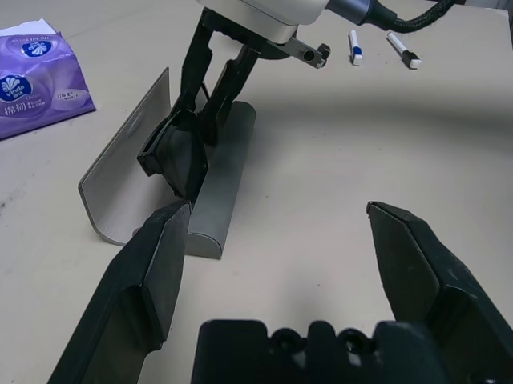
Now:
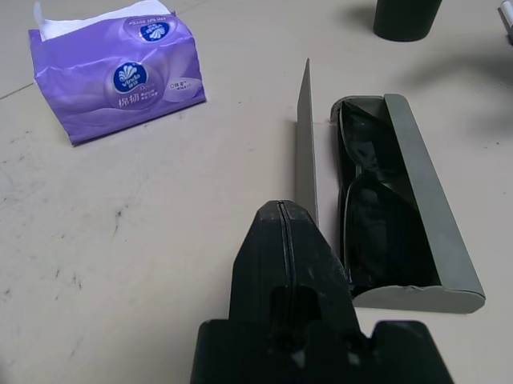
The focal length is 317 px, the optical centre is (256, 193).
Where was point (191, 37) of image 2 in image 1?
[72, 54]
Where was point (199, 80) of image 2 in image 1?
[85, 91]
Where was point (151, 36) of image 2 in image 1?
[33, 52]
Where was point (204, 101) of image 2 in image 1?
[94, 109]
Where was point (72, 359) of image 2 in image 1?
out of view
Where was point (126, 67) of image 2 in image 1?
[8, 79]
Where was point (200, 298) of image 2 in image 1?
[71, 262]
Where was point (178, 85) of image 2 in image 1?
[65, 95]
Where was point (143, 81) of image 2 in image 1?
[28, 91]
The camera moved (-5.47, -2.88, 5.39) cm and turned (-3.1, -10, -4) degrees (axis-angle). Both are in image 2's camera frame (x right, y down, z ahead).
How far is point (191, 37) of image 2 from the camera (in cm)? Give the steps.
In image 1: (72, 54)
Lens distortion: small
With the camera's turn undone = (72, 54) rotated by (3.1, 10, 4) degrees = (146, 35)
Parallax in x = 146 - 191 = -45 px
Pixels from centre = 146 - 256 = -110 px
Depth = (focal length * move right - pixels from centre * move ahead) / parallax = (317 * (-5.47) - (-110) * 5.39) / (-45) = (-1733.99 - (-592.9)) / (-45) = -1141.09 / (-45) = 25.4 cm
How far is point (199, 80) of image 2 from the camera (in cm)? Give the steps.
In image 1: (85, 91)
Lens distortion: small
With the camera's turn undone = (85, 91) rotated by (3.1, 10, 4) degrees = (156, 71)
Parallax in x = 156 - 199 = -43 px
Pixels from centre = 156 - 256 = -100 px
Depth = (focal length * move right - pixels from centre * move ahead) / parallax = (317 * (-5.47) - (-100) * 5.39) / (-43) = (-1733.99 - (-539)) / (-43) = -1194.99 / (-43) = 27.8 cm
